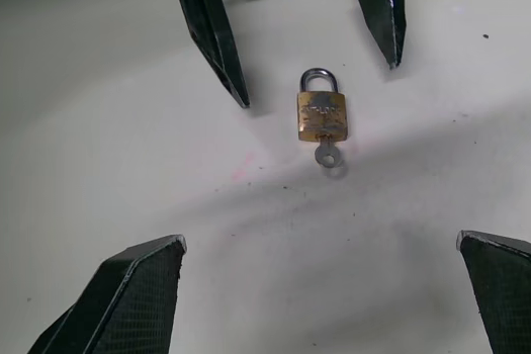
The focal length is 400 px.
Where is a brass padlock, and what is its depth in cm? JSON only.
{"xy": [322, 108], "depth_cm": 18.6}
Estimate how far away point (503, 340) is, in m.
0.083
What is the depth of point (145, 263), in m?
0.077
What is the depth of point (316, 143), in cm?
19.0
